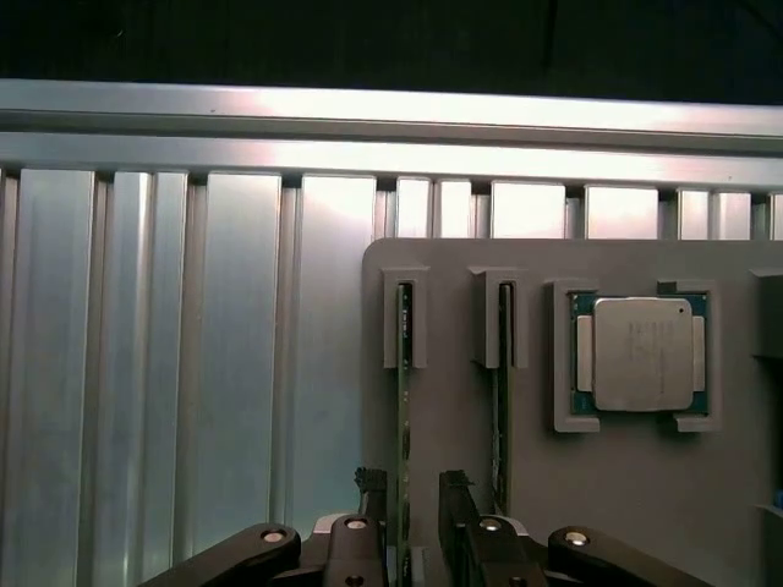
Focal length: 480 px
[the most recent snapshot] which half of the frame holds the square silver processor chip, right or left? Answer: Right
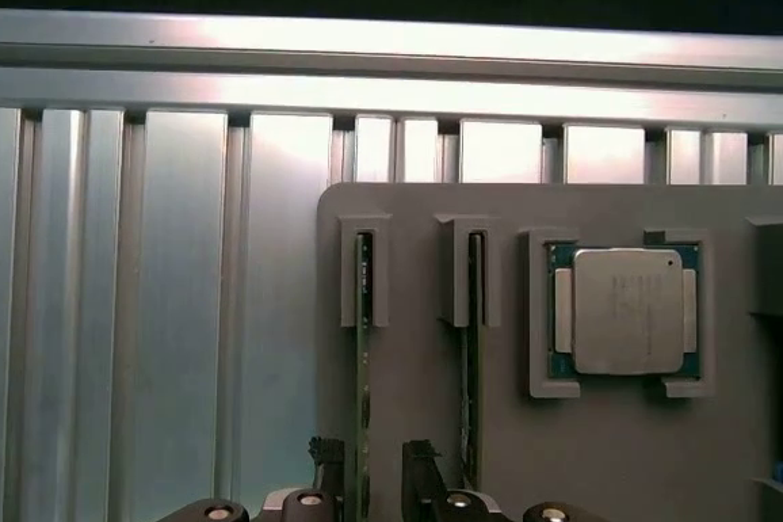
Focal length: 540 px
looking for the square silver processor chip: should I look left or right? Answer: Right
